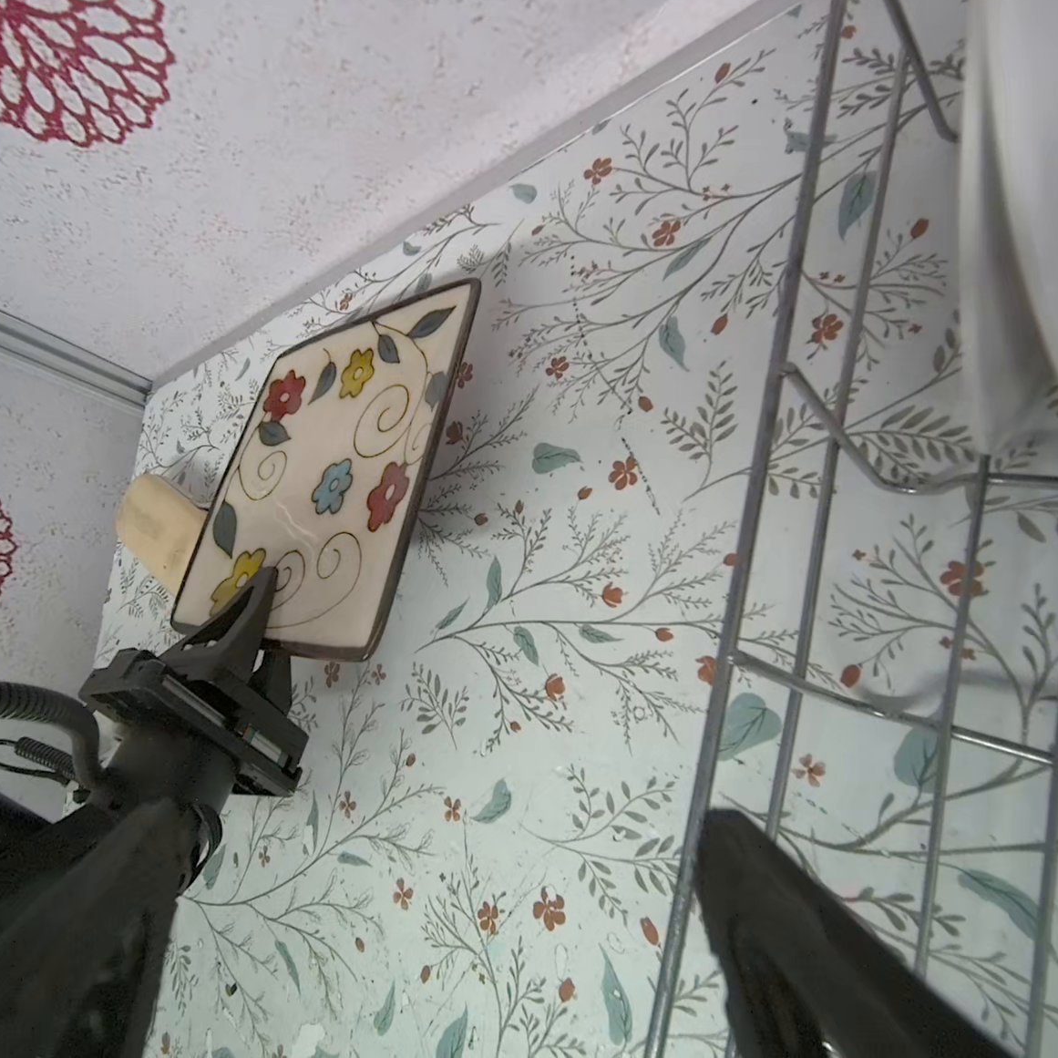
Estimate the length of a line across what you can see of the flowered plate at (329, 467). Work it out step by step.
Actual span ~ 21.2 cm
Edges: (271, 643), (368, 314)
Apparent span = sqrt((368 - 271)**2 + (643 - 314)**2) = 343 px
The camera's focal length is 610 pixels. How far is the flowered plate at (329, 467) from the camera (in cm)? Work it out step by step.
Distance from the camera = focal length * actual span / apparent span = 610 * 21.2 / 343 = 37.7 cm
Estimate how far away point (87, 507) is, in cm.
76.9
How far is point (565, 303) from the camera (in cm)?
37.8
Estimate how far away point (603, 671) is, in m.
0.300
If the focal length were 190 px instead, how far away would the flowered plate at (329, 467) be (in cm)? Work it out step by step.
Distance from the camera = focal length * actual span / apparent span = 190 * 21.2 / 343 = 11.7 cm
